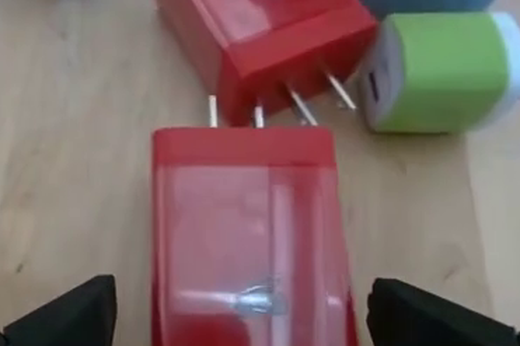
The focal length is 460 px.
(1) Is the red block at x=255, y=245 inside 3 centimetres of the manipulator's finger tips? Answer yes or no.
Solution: Yes
